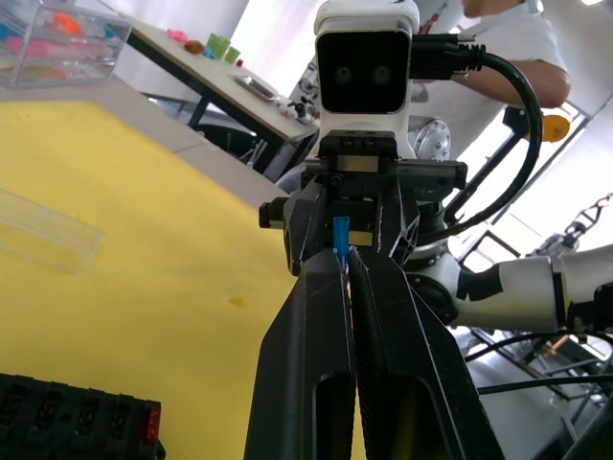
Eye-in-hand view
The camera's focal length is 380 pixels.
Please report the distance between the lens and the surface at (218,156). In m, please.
0.746 m
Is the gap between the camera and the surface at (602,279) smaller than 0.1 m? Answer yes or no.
no
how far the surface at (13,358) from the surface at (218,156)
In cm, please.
57.7 cm
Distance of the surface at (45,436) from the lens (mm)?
165 mm
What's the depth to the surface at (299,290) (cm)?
7.3 cm
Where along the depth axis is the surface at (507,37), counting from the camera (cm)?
89.9 cm
